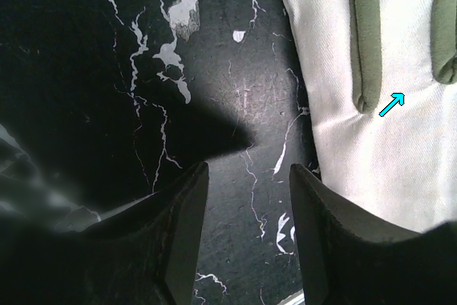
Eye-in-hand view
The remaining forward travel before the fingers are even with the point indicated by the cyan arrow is 5 cm.
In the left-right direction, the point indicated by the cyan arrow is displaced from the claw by 9 cm to the right.
